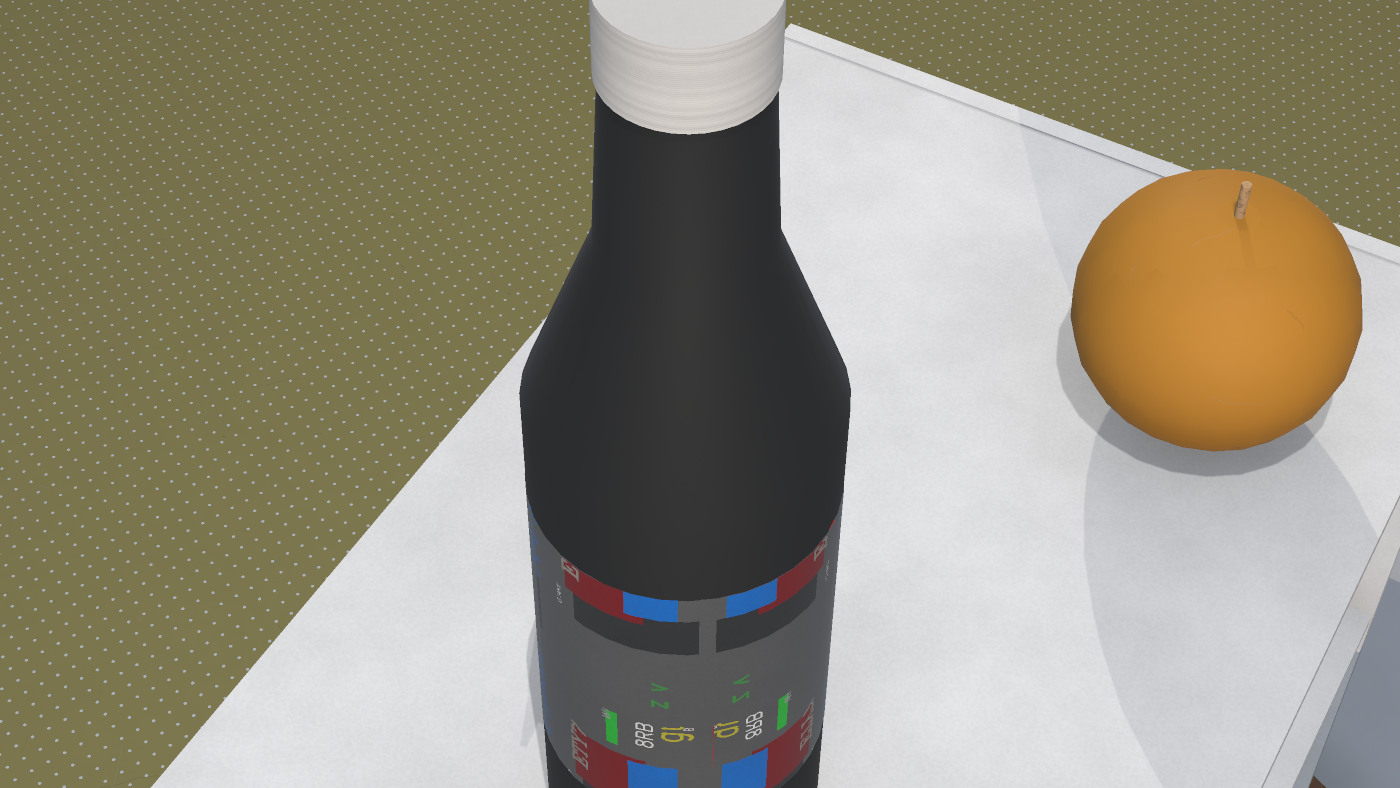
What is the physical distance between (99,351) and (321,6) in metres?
0.553

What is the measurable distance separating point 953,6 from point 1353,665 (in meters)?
1.961

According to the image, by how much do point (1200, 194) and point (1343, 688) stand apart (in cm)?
26.8

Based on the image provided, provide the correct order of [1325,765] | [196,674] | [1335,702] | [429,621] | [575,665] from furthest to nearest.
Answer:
[196,674] > [1325,765] > [1335,702] > [429,621] > [575,665]

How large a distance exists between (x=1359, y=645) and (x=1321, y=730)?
0.167 feet

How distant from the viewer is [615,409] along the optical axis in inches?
15.56

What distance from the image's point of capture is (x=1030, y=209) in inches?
25.68

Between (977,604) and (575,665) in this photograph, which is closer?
(575,665)

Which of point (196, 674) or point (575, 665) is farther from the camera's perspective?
point (196, 674)

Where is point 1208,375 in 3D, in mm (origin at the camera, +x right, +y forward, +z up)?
(120, 552, 4)

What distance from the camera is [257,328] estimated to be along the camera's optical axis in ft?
7.578

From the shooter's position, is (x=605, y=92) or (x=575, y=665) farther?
(x=575, y=665)

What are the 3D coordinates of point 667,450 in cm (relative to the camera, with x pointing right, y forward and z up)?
(-0.6, 39.6, -1.0)

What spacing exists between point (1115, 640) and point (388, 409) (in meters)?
1.733

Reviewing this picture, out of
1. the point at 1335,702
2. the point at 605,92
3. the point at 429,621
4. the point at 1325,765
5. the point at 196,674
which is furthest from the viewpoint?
the point at 196,674

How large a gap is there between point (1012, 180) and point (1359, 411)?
0.390 feet

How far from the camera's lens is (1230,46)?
2.606 meters

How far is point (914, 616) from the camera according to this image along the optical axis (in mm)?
560

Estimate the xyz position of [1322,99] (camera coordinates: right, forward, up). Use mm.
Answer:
(679, 2549, 321)

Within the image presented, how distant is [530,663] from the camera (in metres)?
0.550

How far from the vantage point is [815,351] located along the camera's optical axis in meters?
0.405

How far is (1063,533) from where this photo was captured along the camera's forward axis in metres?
0.577

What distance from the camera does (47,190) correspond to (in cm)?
243.7
